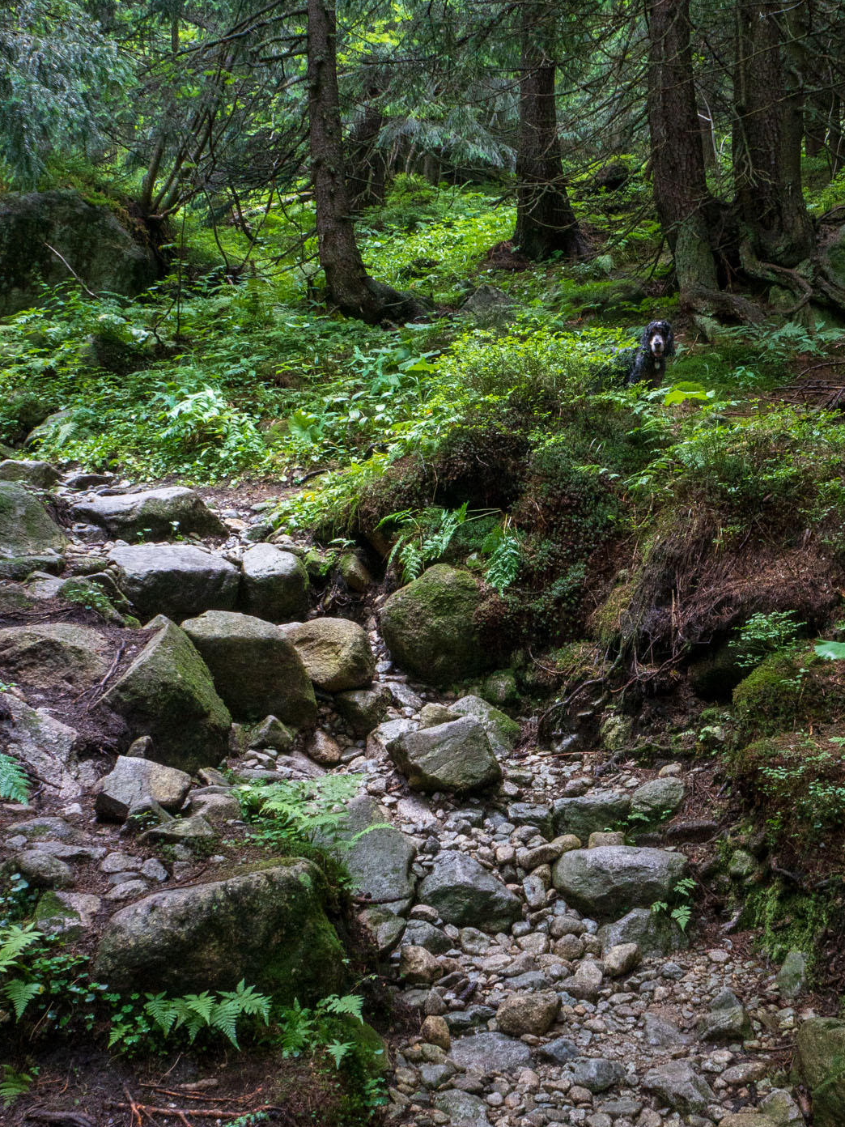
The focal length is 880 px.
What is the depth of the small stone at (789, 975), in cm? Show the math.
Edge pixels: (791, 950), (791, 1001)
Physical size ~ 20.7 cm
Size in pixels = 1001 - 950 = 51 px
Depth = focal length * physical size / size in pixels = 880 * 20.7 / 51 = 357.2 cm
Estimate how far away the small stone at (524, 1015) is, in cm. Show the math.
Edge pixels: (496, 1012), (559, 1012)
Physical size ~ 26.2 cm
Size in pixels = 559 - 496 = 63 px
Depth = focal length * physical size / size in pixels = 880 * 26.2 / 63 = 366.0 cm
